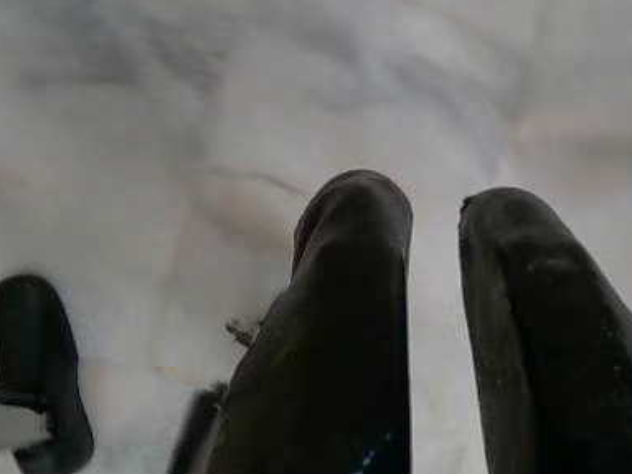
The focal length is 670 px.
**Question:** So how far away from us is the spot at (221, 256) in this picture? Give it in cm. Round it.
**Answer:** The z-distance from the camera to the spot at (221, 256) is 65 centimeters.

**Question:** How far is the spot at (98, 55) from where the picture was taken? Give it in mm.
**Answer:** In camera coordinates, the spot at (98, 55) has a depth of 638 millimeters.

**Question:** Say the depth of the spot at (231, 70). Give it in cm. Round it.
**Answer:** The camera sees the spot at (231, 70) at a depth of 63 centimeters.

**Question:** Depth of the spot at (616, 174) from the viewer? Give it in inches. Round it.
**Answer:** From the lens, the spot at (616, 174) is about 24 inches away.

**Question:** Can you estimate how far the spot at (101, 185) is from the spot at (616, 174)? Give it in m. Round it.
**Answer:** The distance from the spot at (616, 174) to the spot at (101, 185) is 0.49 meters.

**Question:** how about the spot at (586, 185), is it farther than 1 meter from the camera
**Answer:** nope

